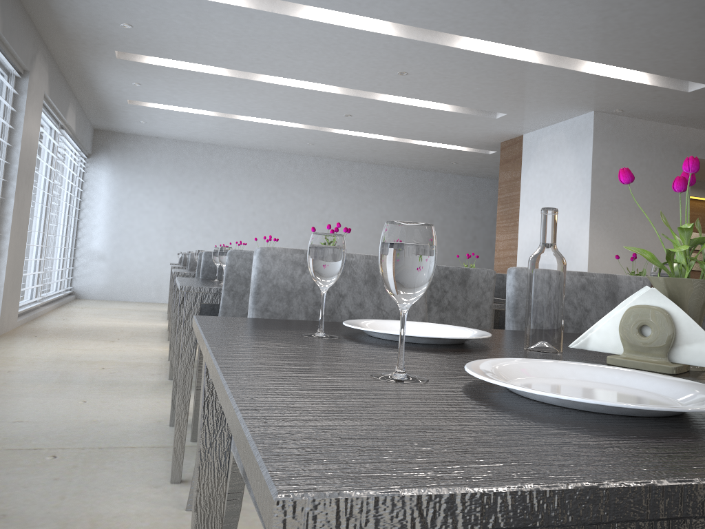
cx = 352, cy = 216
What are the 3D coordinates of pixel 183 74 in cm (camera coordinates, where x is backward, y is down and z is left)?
(-599, -140, 166)

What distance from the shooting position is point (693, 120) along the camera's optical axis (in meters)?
6.29

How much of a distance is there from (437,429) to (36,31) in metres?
5.58

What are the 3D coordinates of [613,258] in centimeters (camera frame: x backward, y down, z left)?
(-616, 43, -264)

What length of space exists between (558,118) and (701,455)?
6.64m

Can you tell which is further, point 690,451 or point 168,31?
point 168,31

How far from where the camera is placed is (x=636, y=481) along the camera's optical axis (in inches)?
11.9

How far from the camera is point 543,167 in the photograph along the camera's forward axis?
274 inches

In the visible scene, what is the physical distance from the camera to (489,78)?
17.8 feet

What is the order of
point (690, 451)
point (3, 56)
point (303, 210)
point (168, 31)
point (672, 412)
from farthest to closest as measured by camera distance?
1. point (303, 210)
2. point (168, 31)
3. point (3, 56)
4. point (672, 412)
5. point (690, 451)

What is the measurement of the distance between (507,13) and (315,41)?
1535mm

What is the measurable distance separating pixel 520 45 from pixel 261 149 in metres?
5.77

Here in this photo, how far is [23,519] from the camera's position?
1.62 metres

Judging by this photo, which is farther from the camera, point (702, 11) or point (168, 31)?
point (168, 31)

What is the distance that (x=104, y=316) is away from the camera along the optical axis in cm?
673

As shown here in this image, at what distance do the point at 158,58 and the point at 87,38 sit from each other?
0.72 metres

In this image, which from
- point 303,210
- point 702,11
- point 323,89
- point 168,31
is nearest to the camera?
point 702,11

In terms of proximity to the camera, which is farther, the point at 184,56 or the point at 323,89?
the point at 323,89

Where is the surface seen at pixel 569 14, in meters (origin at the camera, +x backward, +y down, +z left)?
(-4.03, -1.33, -1.44)

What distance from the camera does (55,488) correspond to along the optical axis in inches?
72.8

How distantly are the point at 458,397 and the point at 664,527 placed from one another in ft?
0.53

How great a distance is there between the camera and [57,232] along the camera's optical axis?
781 centimetres

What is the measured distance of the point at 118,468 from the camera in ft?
6.76
